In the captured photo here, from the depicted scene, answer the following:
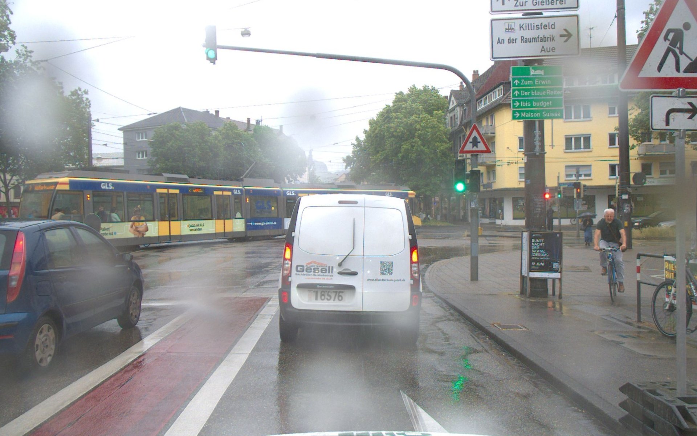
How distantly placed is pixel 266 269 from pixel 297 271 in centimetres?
36

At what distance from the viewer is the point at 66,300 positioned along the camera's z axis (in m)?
5.82

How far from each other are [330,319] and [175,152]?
72714 millimetres

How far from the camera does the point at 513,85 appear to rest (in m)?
11.4

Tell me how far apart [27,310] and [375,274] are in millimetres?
3566

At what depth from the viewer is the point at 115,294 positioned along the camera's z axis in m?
7.34

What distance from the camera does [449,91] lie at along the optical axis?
472 inches

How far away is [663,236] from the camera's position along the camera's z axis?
109ft

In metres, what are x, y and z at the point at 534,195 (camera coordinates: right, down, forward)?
(3.58, -0.36, 11.65)

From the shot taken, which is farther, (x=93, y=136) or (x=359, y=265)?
(x=93, y=136)

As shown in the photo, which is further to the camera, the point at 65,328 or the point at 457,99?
the point at 457,99

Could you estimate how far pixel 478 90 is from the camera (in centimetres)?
1186

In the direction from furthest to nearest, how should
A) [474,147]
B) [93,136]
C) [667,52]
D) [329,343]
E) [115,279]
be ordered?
[93,136], [474,147], [115,279], [329,343], [667,52]

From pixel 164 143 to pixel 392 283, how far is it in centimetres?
7699

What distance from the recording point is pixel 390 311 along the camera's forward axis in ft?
22.3

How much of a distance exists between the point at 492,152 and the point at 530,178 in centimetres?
318

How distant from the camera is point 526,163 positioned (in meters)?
11.8

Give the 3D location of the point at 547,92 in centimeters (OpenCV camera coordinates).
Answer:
(378, -226, 1144)

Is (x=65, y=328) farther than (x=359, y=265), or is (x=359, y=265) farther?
(x=359, y=265)

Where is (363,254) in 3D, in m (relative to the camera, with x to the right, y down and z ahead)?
(0.11, 0.45, 6.84)

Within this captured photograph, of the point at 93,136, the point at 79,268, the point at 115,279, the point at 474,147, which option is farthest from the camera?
the point at 93,136

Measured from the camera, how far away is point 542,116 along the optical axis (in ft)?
37.6

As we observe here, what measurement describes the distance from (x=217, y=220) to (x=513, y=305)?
23171 millimetres
